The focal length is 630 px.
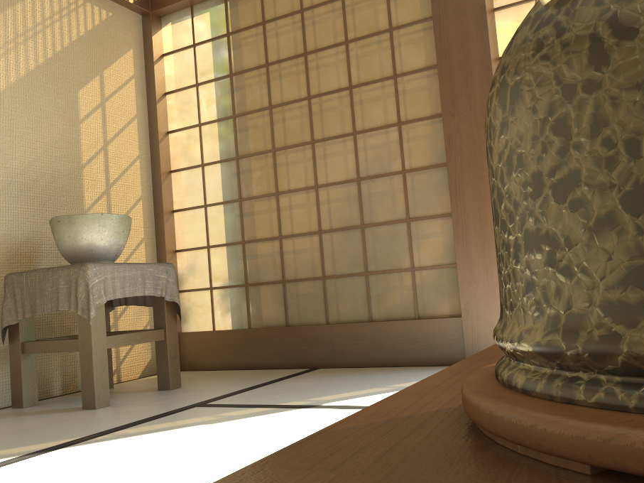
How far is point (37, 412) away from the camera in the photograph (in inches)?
101

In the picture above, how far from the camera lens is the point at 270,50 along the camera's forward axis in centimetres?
363

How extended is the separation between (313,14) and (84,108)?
1367 mm

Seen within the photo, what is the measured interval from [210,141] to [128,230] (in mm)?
1066

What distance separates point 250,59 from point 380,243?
136cm

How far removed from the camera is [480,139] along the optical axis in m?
2.95

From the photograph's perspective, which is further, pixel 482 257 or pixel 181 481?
pixel 482 257

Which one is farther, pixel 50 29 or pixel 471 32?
pixel 50 29

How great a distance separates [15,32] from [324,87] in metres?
1.58

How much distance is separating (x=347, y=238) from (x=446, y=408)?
10.2 feet

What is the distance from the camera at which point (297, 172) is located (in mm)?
3521

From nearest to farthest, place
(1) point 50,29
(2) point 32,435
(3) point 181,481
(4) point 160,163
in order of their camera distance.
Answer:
1. (3) point 181,481
2. (2) point 32,435
3. (1) point 50,29
4. (4) point 160,163

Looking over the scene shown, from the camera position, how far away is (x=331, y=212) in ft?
11.2

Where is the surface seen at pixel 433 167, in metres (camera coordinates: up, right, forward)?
(0.37, 0.56, 3.14)

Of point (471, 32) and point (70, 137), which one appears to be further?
point (70, 137)

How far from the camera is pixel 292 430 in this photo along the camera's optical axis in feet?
5.97

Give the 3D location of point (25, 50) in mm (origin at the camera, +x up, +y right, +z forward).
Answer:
(965, -1497, 3191)

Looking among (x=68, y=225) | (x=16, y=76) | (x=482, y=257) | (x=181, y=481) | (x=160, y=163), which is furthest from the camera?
(x=160, y=163)

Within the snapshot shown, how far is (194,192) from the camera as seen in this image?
386 centimetres

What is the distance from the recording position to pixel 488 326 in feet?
9.53

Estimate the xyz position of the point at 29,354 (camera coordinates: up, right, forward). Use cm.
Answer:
(-50, -129, 278)

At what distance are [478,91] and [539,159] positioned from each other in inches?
115

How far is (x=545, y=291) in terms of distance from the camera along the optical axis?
0.19 metres
